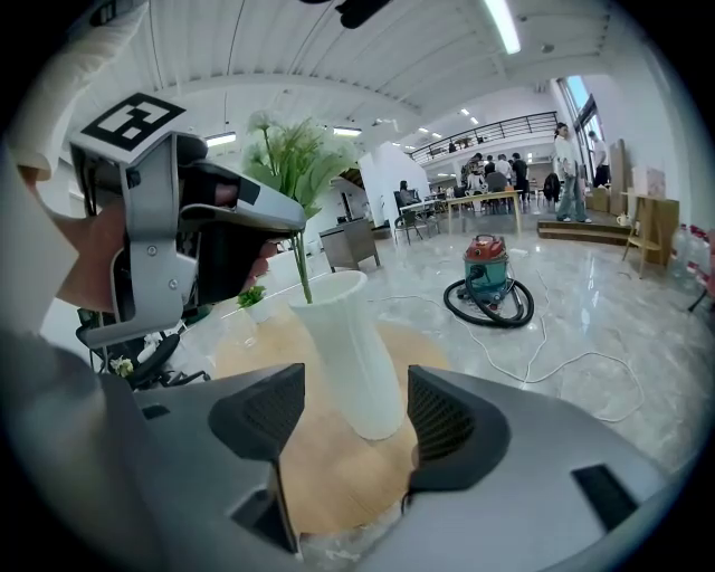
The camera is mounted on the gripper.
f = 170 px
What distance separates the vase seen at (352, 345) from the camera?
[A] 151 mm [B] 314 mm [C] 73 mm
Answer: A
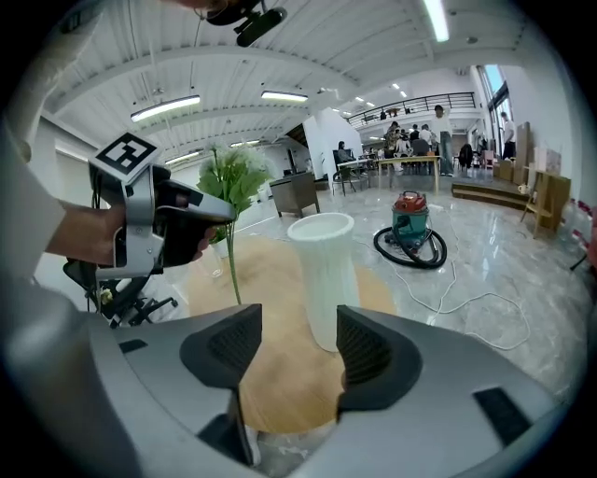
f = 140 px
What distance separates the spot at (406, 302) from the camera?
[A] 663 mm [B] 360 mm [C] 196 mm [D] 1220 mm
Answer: A
